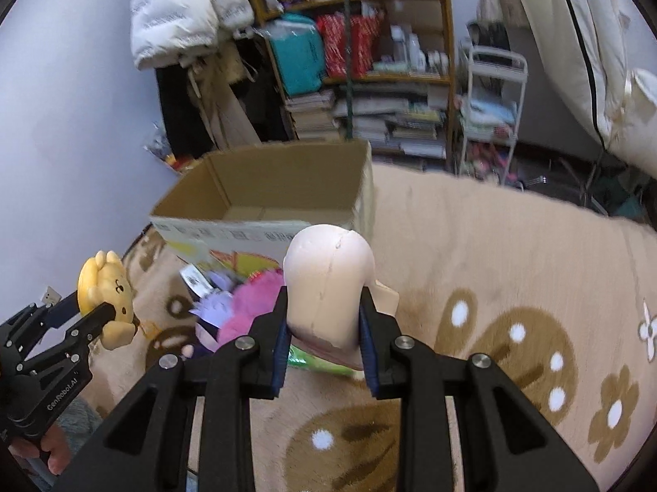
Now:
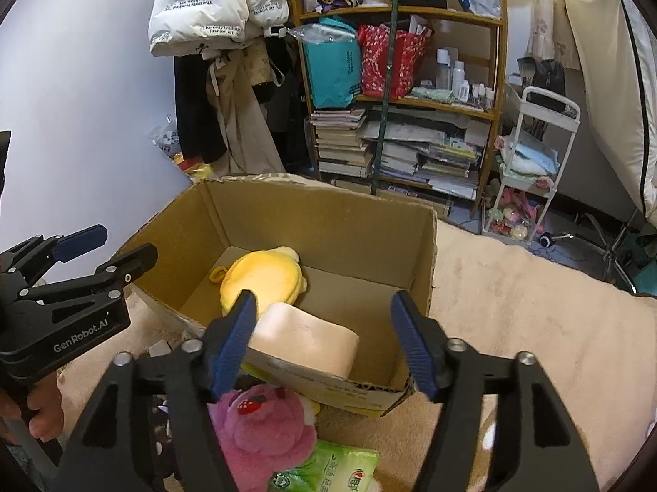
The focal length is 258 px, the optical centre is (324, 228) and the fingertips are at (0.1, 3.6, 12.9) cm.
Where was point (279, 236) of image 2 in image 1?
[267, 189]
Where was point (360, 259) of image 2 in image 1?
[327, 194]
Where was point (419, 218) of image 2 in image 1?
[358, 151]
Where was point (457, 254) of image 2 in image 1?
[408, 183]
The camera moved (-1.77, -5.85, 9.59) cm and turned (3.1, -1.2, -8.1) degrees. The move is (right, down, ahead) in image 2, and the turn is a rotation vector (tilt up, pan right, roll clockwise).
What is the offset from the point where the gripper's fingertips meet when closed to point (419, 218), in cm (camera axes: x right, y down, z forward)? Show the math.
In image 1: (358, 151)
Lens distortion: small
Corrected for the turn = (358, 151) rotated by (-3.1, 1.2, 8.1) degrees = (372, 172)
Shift in x = 372 − 419 = -47 px
Pixels from centre = 372 − 324 = 48 px
Depth = (focal length × move right − pixels from centre × move ahead) / shift = (258 × (-1.77) − 48 × 9.59) / (-47) = (-456.66 − 460.32) / (-47) = -916.98 / (-47) = 19.5 cm
Right of the camera ≈ 7.5 cm
Down from the camera ≈ -0.8 cm
From the fingertips = (right, down, depth) − fingertips = (7.5, -0.8, 19.5) − (0.1, 3.6, 12.9) = (7.4, -4.4, 6.6) cm
Would the fingertips close on that exact spot? no
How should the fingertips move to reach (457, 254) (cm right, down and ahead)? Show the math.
In image 1: (408, 183)
Lens distortion: too large to triangulate
Estimated depth ≈ 28.7 cm
Right of the camera ≈ 16.5 cm
Down from the camera ≈ 3.1 cm
From the fingertips = (right, down, depth) − fingertips = (16.5, 3.1, 28.7) − (0.1, 3.6, 12.9) = (16.4, -0.5, 15.8) cm
Would the fingertips close on that exact spot? no
